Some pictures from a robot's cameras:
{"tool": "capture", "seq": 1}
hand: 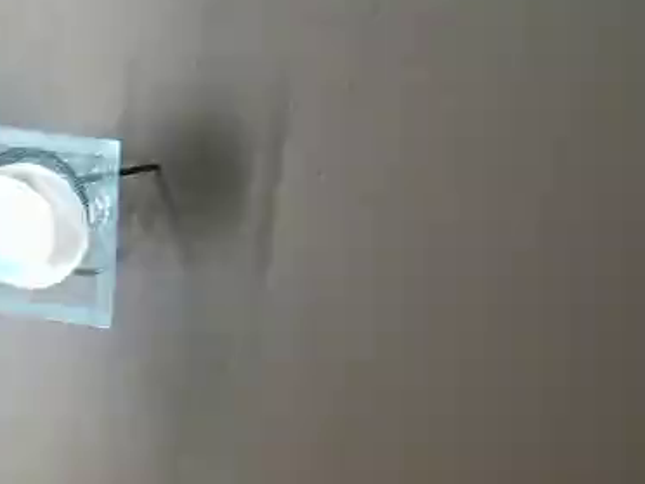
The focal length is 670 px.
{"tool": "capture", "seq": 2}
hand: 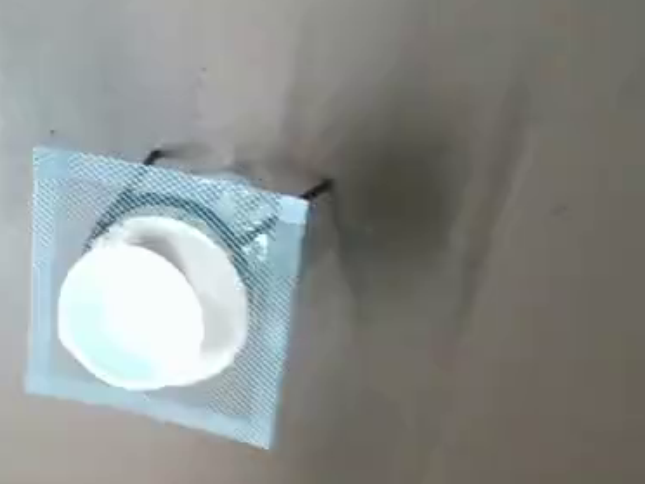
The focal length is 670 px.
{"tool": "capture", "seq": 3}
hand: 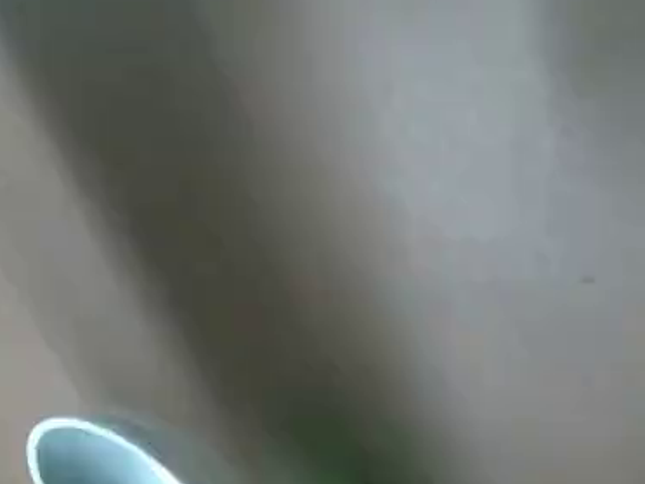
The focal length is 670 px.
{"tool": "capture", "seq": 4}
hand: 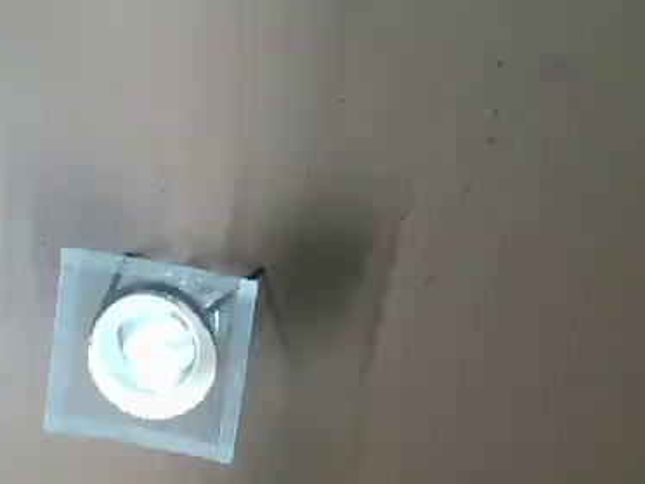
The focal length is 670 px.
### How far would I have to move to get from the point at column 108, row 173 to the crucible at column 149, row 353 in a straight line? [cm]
18.5

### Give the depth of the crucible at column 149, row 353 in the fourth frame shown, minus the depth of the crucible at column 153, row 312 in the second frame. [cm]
11.5

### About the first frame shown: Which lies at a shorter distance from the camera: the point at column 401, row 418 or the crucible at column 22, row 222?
crucible at column 22, row 222

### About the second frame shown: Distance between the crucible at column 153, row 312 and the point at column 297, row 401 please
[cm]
18.8

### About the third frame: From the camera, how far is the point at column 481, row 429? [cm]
32.4

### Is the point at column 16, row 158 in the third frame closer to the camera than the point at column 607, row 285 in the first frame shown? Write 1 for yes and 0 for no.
1

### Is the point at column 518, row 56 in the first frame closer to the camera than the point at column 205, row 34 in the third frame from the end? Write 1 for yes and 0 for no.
0

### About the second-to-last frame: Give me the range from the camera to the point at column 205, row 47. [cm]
29.4

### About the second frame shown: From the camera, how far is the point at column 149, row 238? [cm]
30.6

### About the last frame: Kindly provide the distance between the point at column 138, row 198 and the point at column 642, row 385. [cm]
44.5

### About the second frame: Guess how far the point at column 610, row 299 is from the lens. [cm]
41.6

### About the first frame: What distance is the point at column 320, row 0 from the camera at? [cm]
55.7

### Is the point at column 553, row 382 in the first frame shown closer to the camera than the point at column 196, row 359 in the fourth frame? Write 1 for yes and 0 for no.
0

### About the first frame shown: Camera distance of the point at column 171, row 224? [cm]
57.4

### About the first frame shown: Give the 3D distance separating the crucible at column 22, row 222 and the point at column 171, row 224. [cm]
15.5

